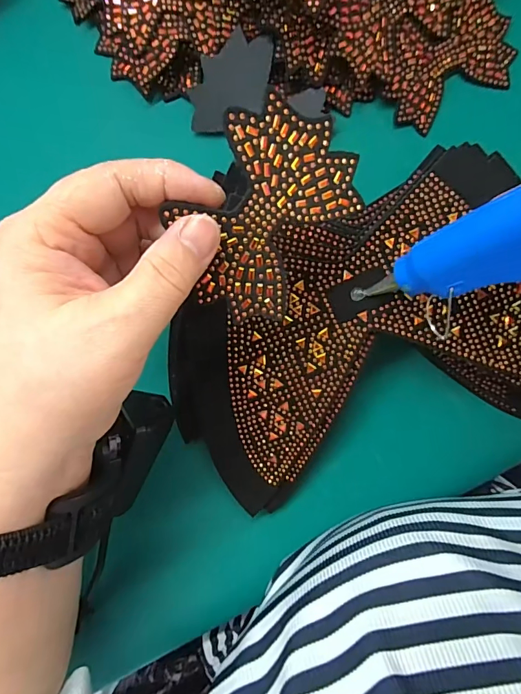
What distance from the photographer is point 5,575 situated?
154mm

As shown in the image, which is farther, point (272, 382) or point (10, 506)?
point (272, 382)

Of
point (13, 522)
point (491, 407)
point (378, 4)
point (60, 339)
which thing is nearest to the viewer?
point (60, 339)

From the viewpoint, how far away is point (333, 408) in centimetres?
23.0

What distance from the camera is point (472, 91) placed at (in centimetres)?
24.9

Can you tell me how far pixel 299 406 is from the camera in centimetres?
22.8

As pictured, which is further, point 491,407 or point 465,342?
point 491,407

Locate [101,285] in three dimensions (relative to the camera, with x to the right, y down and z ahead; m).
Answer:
(-0.056, -0.022, 0.146)

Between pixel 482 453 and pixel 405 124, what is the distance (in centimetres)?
21.3

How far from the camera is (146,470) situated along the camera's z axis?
23.5cm

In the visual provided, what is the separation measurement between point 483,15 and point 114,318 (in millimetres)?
277

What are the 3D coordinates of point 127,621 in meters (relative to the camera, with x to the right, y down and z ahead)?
(-0.089, 0.185, 0.278)

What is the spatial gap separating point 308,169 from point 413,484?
20.9 centimetres

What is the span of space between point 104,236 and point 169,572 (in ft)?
0.767

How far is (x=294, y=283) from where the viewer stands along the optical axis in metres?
0.218

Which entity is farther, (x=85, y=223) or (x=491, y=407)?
(x=491, y=407)

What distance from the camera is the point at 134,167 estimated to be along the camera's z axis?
143mm

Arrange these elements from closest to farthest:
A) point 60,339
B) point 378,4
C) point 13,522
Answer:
point 60,339
point 13,522
point 378,4

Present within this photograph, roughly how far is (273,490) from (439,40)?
0.280 m

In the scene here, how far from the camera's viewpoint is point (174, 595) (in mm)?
283

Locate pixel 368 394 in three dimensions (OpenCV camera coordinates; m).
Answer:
(0.069, 0.030, 0.265)

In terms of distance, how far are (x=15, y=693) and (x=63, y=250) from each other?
195 mm

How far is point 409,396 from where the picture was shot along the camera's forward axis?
0.869 ft
